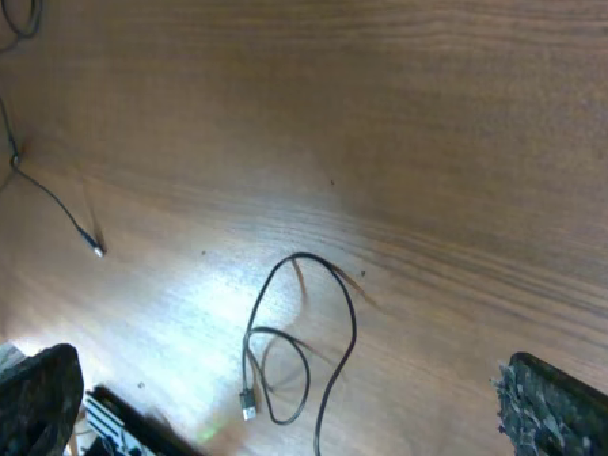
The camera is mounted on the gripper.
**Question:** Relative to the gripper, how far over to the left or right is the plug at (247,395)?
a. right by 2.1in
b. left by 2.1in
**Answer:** b. left by 2.1in

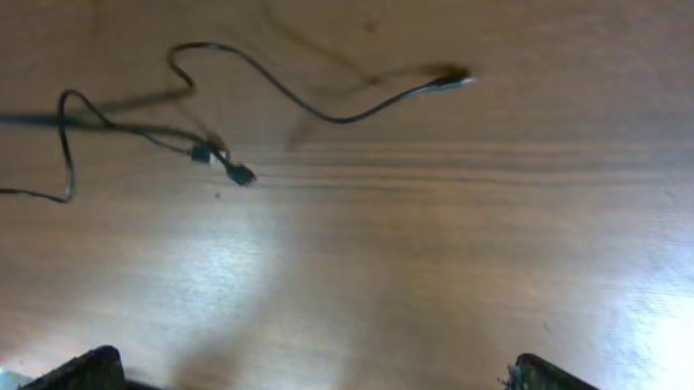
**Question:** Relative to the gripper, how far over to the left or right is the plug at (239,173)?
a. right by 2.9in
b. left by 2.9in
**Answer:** b. left by 2.9in

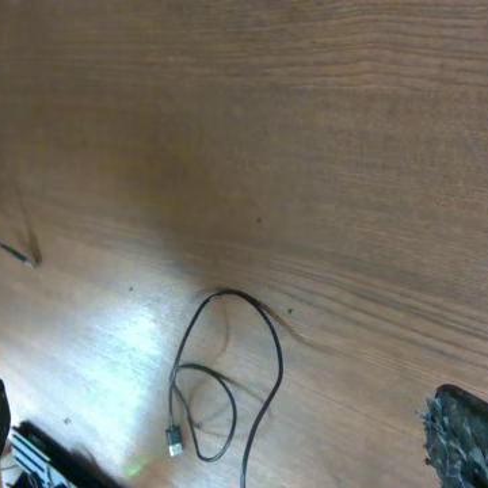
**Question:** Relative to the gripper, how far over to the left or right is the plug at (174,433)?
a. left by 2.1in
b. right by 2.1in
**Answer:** a. left by 2.1in

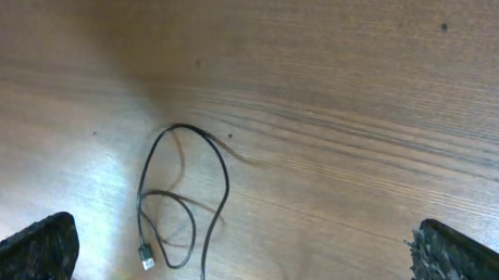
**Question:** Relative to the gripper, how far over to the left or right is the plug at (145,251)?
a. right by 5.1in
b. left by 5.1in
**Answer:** b. left by 5.1in

